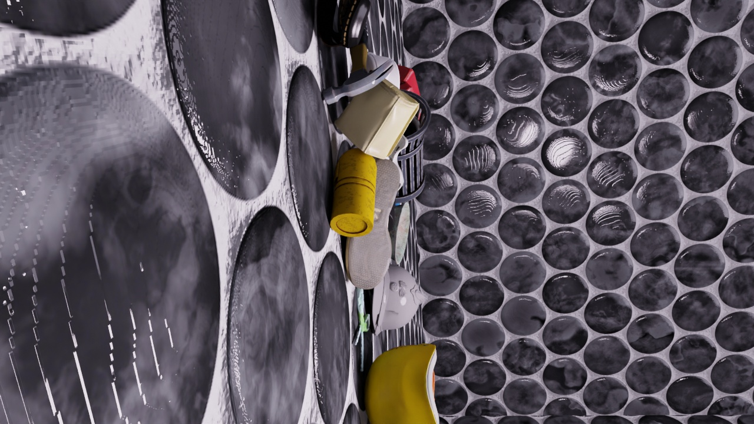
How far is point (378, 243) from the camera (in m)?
0.970
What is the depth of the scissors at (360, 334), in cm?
108.7
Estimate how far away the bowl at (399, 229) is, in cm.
133.1
